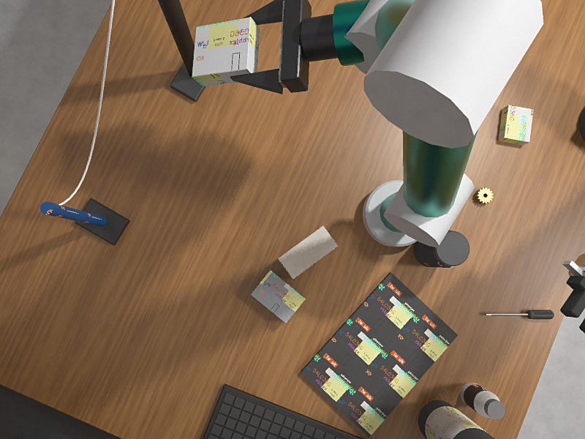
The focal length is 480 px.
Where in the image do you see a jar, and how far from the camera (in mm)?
(444, 252), 791 mm

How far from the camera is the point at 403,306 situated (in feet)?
2.909

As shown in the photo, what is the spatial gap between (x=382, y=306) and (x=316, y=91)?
422 millimetres

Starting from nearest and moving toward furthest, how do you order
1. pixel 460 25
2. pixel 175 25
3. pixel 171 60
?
1. pixel 460 25
2. pixel 175 25
3. pixel 171 60

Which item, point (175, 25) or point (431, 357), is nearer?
point (175, 25)

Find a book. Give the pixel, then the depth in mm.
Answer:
(379, 354), 877 mm

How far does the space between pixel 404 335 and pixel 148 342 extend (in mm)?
465

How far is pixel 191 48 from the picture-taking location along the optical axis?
0.785m

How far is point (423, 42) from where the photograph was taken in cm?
32.7

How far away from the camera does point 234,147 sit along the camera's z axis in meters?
0.908

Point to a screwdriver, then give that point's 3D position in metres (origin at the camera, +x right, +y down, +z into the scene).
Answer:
[531,314], at (0.441, 0.175, 0.892)

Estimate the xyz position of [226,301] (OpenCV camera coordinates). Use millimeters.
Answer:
(-121, 149, 882)

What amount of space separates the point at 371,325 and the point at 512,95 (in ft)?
1.722

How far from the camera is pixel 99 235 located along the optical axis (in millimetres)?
866

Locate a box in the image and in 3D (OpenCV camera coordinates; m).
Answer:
(515, 125), at (0.423, -0.178, 0.914)

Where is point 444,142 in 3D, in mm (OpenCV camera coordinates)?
(120, -61, 381)

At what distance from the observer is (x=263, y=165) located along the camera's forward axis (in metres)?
0.908

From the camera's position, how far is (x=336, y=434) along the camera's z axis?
33.77 inches

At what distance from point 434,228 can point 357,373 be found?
341mm

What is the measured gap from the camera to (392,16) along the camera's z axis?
44.9 centimetres

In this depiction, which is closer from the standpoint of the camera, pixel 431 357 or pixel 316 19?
pixel 316 19
